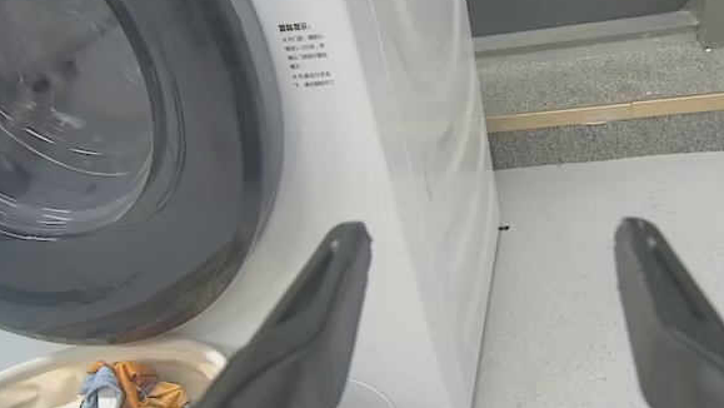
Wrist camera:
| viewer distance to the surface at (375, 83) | 470 mm |
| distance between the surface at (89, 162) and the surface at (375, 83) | 280 mm |
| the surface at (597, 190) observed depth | 1031 mm |
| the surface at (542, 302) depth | 835 mm |
